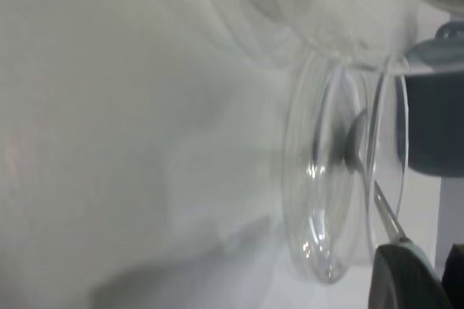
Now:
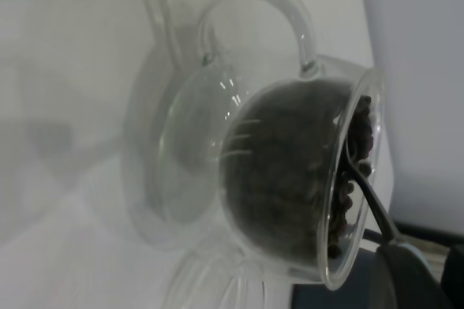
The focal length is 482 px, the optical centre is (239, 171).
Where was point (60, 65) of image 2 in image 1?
out of view
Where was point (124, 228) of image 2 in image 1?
[181, 42]
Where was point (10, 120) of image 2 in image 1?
out of view
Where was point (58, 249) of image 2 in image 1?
[63, 93]
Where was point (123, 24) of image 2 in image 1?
out of view
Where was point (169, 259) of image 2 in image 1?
[262, 94]
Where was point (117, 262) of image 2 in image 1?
[187, 109]
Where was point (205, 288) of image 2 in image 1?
[313, 131]
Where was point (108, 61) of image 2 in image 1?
out of view
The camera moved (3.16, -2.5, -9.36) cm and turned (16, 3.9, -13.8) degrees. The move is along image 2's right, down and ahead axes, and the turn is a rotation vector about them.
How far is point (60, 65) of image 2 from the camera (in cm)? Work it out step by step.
In image 1: out of view, so can't triangulate
Depth by eye ≈ 15.5 cm
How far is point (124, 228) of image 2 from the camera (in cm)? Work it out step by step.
In image 1: (181, 42)
Lens distortion: small
With the camera's turn undone = (181, 42) rotated by (-16, -3.9, 13.8) degrees = (166, 164)
Shift in y = 164 - 228 = -64 px
Pixels from centre = 164 - 171 = -7 px
Depth = (focal length * move down - pixels from centre * move ahead) / shift = (482 * (-2.5) - (-7) * (-9.36)) / (-64) = (-1205 - 65.52) / (-64) = -1270.52 / (-64) = 19.9 cm
